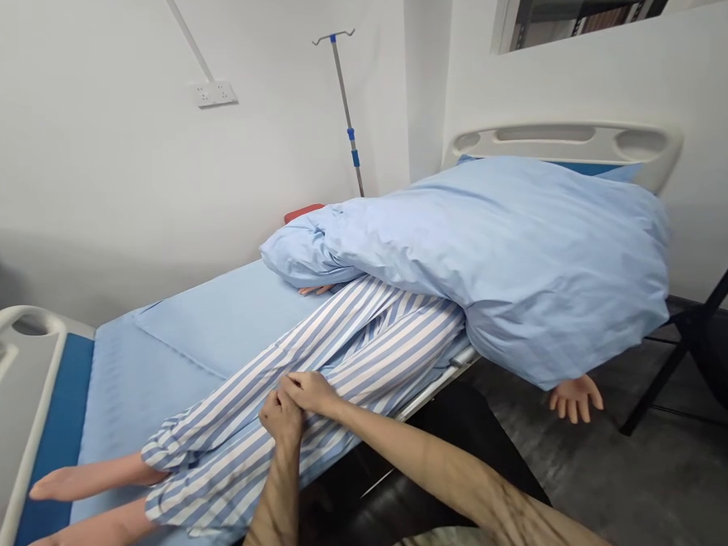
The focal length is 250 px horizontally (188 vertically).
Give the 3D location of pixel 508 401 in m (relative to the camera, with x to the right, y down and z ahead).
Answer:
(0.581, 0.689, 1.046)

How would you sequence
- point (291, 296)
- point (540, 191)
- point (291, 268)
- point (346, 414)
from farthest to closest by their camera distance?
point (291, 296) → point (291, 268) → point (540, 191) → point (346, 414)

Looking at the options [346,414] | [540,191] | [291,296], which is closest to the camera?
[346,414]

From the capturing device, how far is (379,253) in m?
0.572

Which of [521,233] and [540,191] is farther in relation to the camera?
[540,191]

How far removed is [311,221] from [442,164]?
1.257 meters

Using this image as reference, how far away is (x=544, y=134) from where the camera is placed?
3.583 feet

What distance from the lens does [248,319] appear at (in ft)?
2.591

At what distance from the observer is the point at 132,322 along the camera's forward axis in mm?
864

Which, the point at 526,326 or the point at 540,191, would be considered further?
the point at 540,191

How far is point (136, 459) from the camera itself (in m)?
0.423

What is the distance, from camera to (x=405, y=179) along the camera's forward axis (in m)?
1.513

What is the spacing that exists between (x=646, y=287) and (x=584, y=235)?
5.96 inches

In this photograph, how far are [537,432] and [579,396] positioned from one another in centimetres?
51.6

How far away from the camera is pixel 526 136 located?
3.765 feet

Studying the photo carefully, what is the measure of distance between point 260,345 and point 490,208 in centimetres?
72.7

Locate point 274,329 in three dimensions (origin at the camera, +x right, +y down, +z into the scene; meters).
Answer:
(-0.276, 0.227, 0.744)

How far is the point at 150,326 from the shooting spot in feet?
2.719

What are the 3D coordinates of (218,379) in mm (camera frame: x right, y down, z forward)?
(-383, 368, 632)

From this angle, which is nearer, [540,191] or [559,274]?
[559,274]

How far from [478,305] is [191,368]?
0.762 meters

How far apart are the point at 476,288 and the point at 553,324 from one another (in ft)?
0.472

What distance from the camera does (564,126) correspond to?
1.041 meters
